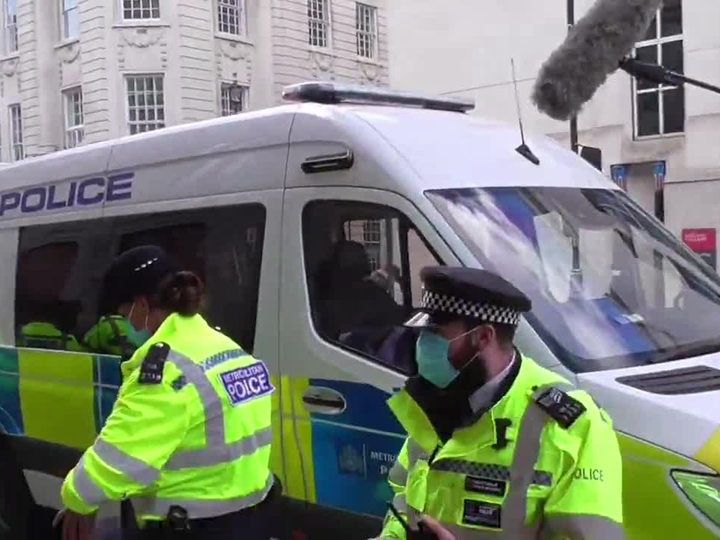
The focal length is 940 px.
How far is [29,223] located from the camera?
590 cm

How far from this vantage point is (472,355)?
2146 mm

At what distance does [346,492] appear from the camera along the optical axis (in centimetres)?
396

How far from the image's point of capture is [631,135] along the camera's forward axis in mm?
17854

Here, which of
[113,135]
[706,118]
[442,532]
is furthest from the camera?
[113,135]

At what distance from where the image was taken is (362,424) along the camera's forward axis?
385cm

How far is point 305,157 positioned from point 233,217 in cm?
53

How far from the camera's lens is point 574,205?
4.17 meters

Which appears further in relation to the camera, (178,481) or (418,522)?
(178,481)

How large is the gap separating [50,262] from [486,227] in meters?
3.05

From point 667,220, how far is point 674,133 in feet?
5.25

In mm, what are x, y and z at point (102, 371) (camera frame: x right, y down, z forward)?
(-1414, 558, 5112)

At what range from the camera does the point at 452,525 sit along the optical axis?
2106 mm

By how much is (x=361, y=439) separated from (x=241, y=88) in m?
24.6

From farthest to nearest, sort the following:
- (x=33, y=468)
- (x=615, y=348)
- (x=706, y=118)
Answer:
(x=706, y=118), (x=33, y=468), (x=615, y=348)

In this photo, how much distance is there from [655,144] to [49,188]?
14.0m

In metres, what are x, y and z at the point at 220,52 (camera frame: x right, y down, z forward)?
(-3.99, -6.24, 26.79)

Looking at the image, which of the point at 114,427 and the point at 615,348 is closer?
the point at 114,427

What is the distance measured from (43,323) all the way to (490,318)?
4.23 metres

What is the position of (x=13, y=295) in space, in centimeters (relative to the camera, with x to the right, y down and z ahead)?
(-223, 17, 598)

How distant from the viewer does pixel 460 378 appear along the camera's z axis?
7.14ft

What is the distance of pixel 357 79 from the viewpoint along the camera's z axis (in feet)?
99.3

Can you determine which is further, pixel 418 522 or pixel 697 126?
pixel 697 126
